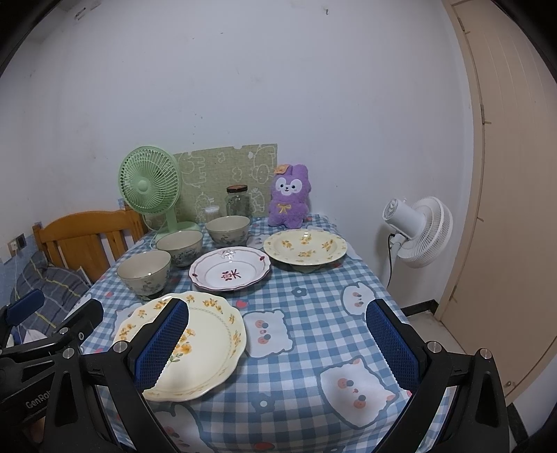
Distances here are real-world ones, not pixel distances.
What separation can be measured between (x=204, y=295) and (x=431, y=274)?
4.116ft

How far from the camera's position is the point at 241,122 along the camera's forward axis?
669 mm

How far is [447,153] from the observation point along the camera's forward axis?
2.448ft

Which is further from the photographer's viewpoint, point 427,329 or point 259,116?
point 427,329

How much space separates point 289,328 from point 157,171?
1.678ft

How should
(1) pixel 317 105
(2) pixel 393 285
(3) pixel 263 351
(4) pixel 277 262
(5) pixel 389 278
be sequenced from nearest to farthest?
1. (3) pixel 263 351
2. (4) pixel 277 262
3. (1) pixel 317 105
4. (5) pixel 389 278
5. (2) pixel 393 285

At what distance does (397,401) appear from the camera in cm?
17.4

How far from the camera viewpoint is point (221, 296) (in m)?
0.398

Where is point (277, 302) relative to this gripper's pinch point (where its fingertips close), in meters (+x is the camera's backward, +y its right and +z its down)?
(-0.248, 0.000, 0.077)

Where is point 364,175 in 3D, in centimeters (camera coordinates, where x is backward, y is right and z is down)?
(-77.7, 34.9, -25.5)

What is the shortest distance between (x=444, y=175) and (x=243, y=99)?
38.42 inches

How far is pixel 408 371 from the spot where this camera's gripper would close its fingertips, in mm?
87

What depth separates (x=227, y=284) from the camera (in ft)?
1.395

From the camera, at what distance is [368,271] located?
448mm

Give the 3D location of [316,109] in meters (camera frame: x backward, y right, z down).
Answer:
(-0.667, 0.145, -0.469)

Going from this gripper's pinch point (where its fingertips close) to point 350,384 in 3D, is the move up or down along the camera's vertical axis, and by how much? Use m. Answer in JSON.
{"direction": "down", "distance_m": 0.145}

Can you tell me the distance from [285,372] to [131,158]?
2.099ft

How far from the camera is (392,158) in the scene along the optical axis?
75.4 cm

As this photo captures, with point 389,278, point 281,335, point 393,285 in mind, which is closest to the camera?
point 281,335

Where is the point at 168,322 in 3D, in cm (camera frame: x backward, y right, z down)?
(-8.4, -4.9, 3.8)

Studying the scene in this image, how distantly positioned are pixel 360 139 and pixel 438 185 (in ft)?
1.605

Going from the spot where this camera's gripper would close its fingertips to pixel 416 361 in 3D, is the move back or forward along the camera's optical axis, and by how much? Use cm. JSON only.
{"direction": "back", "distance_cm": 7.2}

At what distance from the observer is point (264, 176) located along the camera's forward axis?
75.4cm

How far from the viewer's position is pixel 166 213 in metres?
0.656

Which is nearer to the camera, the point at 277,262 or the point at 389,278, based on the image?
the point at 277,262

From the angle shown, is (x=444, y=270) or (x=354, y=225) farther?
(x=444, y=270)

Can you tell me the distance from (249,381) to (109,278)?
1.511ft
